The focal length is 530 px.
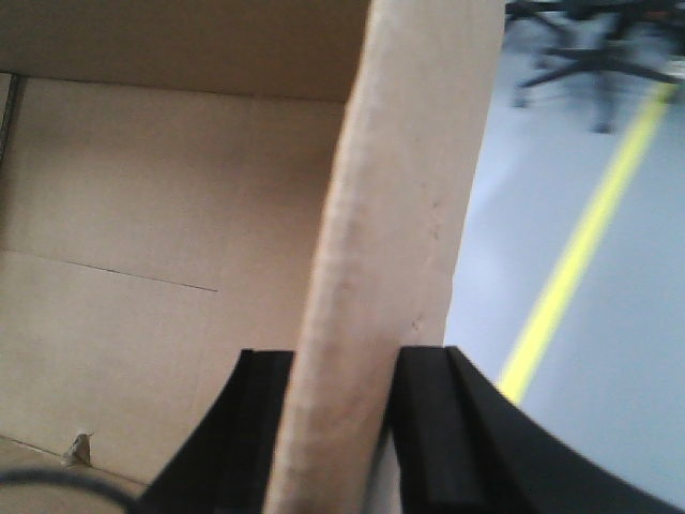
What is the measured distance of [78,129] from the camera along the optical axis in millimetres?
386

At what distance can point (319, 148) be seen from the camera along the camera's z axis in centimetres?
33.6

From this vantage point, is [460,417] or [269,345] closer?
[460,417]

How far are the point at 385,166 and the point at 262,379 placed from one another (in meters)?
0.044

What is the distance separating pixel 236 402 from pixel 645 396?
3.822ft

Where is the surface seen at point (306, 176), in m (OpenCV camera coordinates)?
(-0.022, -0.040, 0.338)

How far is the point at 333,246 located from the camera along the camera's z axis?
82 millimetres

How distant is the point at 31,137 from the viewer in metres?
0.397

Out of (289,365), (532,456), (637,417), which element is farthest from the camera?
(637,417)

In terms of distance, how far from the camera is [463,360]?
10.1 centimetres

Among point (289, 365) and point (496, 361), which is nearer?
point (289, 365)

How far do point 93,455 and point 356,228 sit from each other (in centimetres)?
34.7

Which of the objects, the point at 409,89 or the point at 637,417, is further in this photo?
the point at 637,417

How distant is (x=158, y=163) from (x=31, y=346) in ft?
0.523

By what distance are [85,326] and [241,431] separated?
12.96 inches

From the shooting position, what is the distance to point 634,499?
63 millimetres

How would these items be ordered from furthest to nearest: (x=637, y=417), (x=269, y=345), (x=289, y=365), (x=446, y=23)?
(x=637, y=417) → (x=269, y=345) → (x=446, y=23) → (x=289, y=365)

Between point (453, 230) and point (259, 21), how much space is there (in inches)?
5.33

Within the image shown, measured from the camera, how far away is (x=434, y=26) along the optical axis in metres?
0.114

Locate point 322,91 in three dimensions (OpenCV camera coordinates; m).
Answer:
(-0.012, -0.090, 0.321)

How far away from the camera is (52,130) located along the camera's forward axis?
39.2 centimetres

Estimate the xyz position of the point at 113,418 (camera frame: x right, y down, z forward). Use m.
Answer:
(-0.149, 0.118, 0.348)

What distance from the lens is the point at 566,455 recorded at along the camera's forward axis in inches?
2.87
